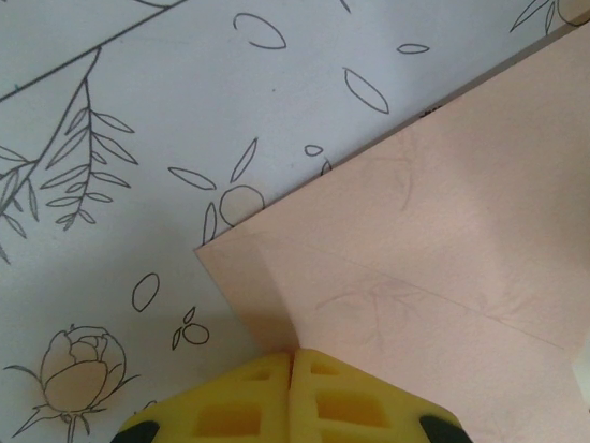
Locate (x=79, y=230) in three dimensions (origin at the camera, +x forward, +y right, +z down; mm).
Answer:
(77, -41, 2)

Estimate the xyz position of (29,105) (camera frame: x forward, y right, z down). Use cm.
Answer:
(7.1, -4.7, -2.0)

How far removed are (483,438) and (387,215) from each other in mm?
67

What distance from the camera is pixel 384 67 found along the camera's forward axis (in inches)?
3.42

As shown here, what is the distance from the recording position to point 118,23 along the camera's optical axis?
0.072 metres

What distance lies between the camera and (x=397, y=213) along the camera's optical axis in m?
0.094

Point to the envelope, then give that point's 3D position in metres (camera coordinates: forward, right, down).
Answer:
(448, 251), at (0.099, 0.036, 0.007)

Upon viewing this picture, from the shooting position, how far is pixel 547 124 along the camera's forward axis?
100 millimetres

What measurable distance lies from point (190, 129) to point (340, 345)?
2.28 inches

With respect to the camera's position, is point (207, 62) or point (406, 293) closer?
point (207, 62)

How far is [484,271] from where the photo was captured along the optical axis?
103 mm

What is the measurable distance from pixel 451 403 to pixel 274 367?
52mm

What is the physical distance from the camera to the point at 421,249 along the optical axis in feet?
0.318

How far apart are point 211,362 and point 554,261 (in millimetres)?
88

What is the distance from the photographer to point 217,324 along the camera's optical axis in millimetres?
88

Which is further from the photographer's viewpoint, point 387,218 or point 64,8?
point 387,218

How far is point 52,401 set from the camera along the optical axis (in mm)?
82
